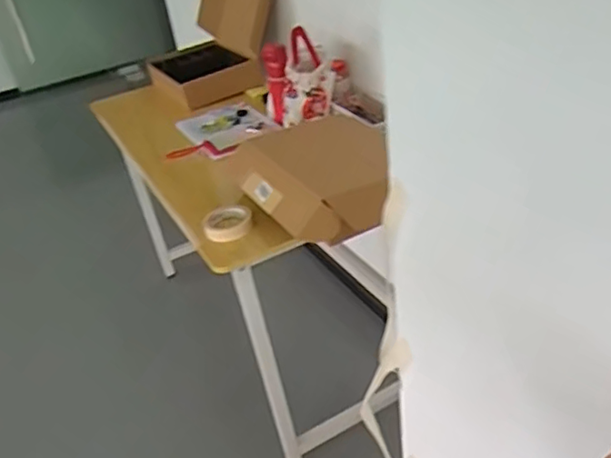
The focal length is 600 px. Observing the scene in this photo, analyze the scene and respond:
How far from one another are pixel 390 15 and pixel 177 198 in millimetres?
1160

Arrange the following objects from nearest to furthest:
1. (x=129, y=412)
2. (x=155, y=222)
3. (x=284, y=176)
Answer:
(x=284, y=176)
(x=129, y=412)
(x=155, y=222)

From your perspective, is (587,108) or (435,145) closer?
(587,108)

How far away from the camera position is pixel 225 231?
4.009 feet

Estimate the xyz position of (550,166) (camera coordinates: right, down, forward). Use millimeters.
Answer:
(221, -56, 532)

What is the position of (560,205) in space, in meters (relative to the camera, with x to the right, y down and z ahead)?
(0.231, -0.021, 0.535)

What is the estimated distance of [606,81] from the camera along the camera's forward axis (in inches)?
19.40

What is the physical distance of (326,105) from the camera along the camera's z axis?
4.949ft

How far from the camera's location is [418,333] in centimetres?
67.4

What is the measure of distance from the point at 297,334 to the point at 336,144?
975 millimetres

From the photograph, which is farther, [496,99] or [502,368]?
[502,368]

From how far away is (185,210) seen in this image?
1576mm

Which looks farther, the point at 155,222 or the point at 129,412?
the point at 155,222

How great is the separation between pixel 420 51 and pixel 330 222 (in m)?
0.58

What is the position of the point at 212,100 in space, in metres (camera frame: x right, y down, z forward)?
(-0.275, -0.381, 1.811)

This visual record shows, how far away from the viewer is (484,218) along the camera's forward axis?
576 millimetres

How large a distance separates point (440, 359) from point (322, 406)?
5.341 ft

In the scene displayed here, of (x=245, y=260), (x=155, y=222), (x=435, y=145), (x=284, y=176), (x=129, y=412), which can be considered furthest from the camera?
(x=155, y=222)

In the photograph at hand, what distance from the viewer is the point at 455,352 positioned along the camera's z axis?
2.109 feet

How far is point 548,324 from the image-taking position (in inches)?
22.07

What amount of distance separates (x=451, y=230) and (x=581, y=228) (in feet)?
0.40

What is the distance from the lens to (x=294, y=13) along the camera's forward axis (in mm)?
1763

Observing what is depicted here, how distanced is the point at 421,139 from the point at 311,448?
1196 mm
